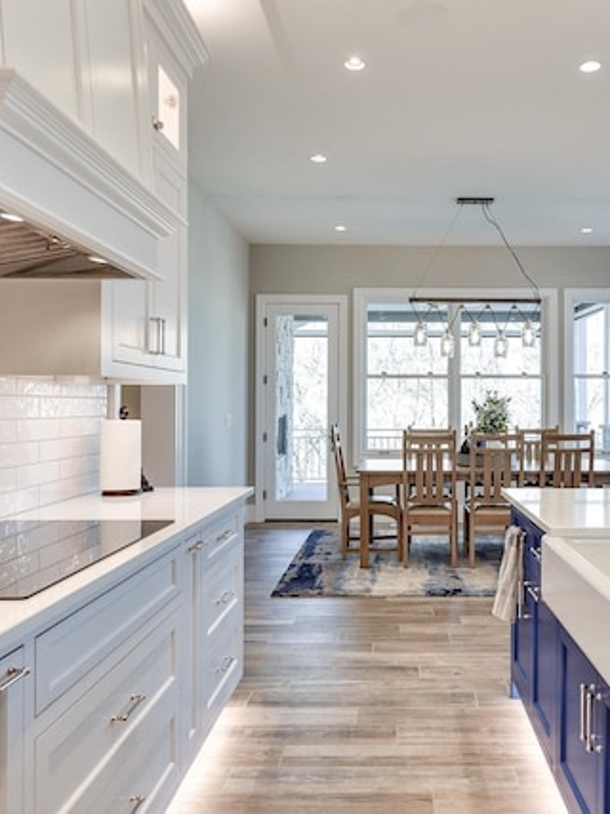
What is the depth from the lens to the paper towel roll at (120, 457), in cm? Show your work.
Edge pixels: (119, 418), (119, 495)
Real size across the line of sight ~ 29.6 cm
Size in pixels = 495 - 418 = 77 px
Focal length ~ 650 px
Distance = focal length * real size / size in pixels = 650 * 29.6 / 77 = 249.9 cm
